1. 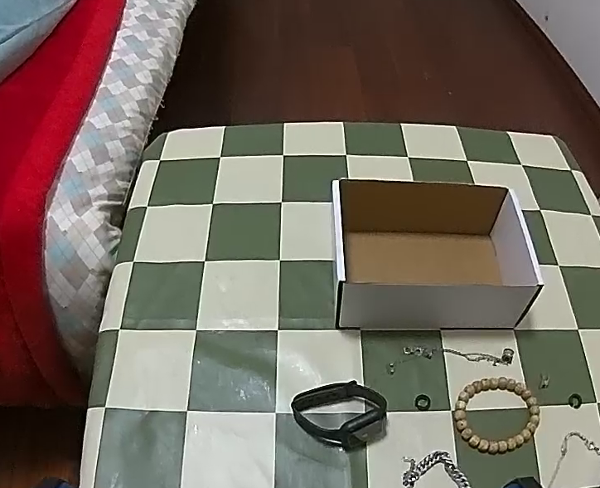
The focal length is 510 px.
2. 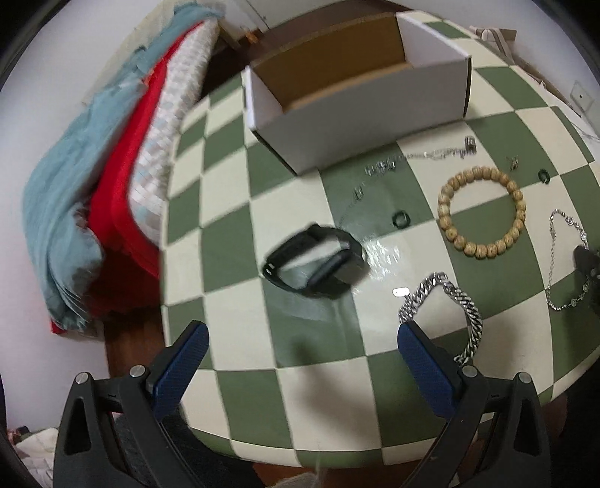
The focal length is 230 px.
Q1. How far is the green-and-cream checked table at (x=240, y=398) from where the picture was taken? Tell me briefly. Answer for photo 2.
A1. Close to 0.18 m.

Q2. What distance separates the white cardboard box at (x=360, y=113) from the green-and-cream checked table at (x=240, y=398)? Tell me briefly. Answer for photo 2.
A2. My estimate is 0.26 m.

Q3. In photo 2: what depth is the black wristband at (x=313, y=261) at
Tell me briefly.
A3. Somewhere near 0.18 m.

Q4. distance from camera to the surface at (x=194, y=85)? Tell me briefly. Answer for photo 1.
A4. Looks like 1.48 m.

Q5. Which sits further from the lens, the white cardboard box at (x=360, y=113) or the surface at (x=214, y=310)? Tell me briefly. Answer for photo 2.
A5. It's the surface at (x=214, y=310).

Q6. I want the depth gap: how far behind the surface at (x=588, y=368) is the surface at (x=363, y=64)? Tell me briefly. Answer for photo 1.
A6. It's 1.13 m deeper.

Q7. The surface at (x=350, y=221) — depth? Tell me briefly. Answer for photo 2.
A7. Somewhere near 0.17 m.

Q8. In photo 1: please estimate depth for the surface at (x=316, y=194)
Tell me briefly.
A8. The camera is 0.56 m from the surface at (x=316, y=194).

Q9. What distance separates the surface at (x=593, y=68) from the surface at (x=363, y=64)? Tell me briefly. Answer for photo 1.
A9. Straight line: 0.74 m.

